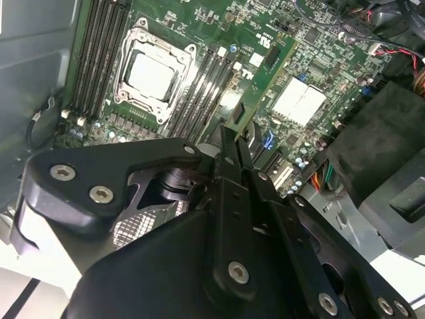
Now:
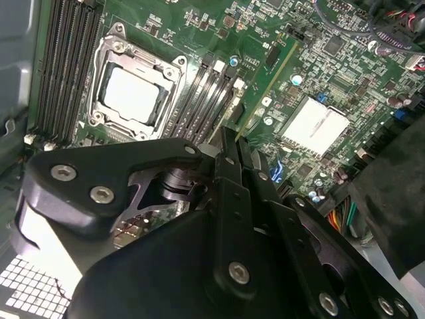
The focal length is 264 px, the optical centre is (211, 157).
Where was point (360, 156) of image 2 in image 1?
[336, 127]
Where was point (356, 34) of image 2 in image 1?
[328, 27]
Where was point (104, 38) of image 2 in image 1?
[131, 30]
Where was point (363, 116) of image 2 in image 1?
[337, 93]
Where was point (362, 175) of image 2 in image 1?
[336, 141]
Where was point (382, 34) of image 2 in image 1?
[348, 27]
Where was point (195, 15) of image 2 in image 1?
[203, 12]
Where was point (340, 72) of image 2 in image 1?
[317, 57]
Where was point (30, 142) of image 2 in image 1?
[66, 116]
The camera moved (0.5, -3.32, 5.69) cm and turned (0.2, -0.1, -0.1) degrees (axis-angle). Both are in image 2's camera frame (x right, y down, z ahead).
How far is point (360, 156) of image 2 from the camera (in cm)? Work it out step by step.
Match in image 1: (336, 127)
Lens distortion: small
With the camera's turn undone = (336, 127) rotated by (-0.2, 0.1, 0.1) degrees = (337, 128)
Parallax in y = 128 - 156 = -28 px
Pixels from centre = 128 - 157 = -29 px
Depth = (focal length * move down - pixels from centre * move ahead) / parallax = (264 * (-3.32) - (-29) * 5.69) / (-28) = (-876.48 - (-165.01)) / (-28) = -711.47 / (-28) = 25.4 cm
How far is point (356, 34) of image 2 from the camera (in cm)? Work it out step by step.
Match in image 1: (328, 27)
Lens distortion: small
With the camera's turn undone = (328, 27) rotated by (-0.2, 0.1, 0.1) degrees = (329, 28)
Parallax in x = 329 - 356 = -27 px
Pixels from centre = 329 - 211 = 118 px
Depth = (focal length * move right - pixels from centre * move ahead) / parallax = (264 * 0.5 - 118 * 5.69) / (-27) = (132 - 671.42) / (-27) = -539.42 / (-27) = 20.0 cm
